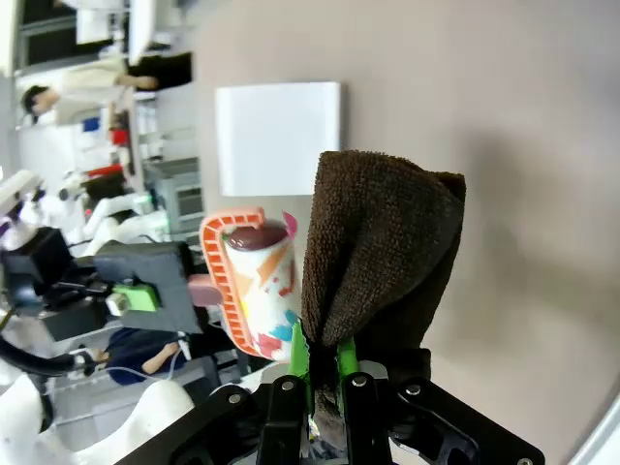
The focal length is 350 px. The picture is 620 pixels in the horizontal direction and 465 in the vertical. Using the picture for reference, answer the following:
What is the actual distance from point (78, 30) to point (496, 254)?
15.758 feet

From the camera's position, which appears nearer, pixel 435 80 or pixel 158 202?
pixel 435 80

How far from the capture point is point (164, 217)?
2.023 meters

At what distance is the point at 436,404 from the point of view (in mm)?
85

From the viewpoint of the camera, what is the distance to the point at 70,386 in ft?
11.113

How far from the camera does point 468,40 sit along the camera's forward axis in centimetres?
18.7

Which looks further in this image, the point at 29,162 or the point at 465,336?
the point at 29,162

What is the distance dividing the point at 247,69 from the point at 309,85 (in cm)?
19.1

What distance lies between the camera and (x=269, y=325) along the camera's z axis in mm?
250

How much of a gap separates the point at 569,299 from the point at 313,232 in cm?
16.2

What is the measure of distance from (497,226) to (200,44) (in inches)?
24.74

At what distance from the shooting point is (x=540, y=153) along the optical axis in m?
0.169

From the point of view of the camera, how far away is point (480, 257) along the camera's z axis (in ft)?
0.723

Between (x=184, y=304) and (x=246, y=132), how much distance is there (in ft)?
0.552

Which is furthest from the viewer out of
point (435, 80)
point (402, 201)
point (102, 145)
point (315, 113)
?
point (102, 145)

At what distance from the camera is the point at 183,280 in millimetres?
258

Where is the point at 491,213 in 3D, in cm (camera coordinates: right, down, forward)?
(11.7, -1.6, 20.7)

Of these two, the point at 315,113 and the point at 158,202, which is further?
the point at 158,202

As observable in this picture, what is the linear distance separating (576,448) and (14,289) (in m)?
0.487

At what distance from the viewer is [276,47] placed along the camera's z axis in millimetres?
374

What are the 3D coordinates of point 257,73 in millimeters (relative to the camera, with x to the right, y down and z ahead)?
(-69, -218, 426)

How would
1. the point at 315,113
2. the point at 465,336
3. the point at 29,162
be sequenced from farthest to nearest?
the point at 29,162 → the point at 315,113 → the point at 465,336

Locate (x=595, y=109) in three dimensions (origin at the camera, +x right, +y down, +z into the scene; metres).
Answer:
(0.150, -0.068, 0.133)
